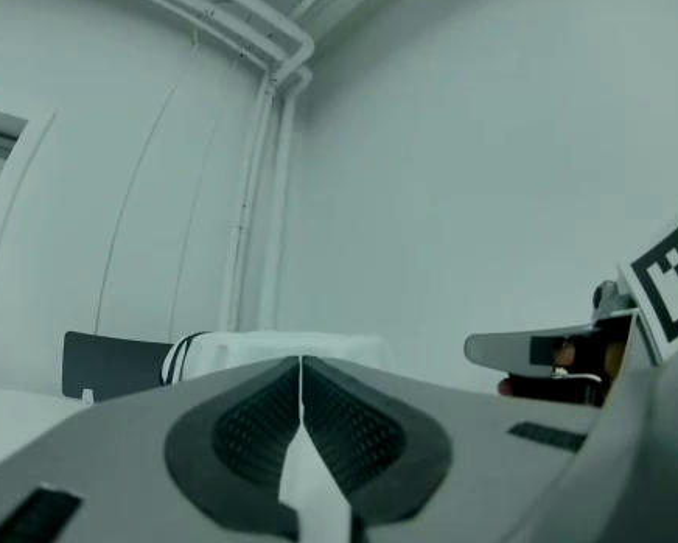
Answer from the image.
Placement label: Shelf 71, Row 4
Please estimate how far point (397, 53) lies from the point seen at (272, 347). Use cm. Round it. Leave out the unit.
174
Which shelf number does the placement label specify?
Shelf 71
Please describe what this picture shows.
The picture shows a low, upward-looking view past a gripper with dark textured fingertips, with a pale room with plain walls and pipes in the background.
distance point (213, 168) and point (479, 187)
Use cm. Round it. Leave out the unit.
122
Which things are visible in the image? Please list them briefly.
Gripper fingers, wall pipes, a white rounded object, a dark panel, part of a black-and-white marker
